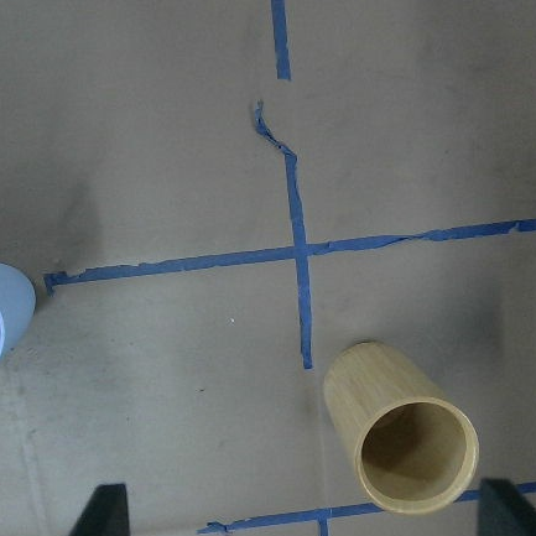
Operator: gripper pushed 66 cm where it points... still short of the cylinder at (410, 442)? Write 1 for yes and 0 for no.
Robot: 0
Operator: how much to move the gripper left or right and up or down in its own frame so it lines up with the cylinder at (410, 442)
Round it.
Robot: 11 cm to the right and 9 cm down.
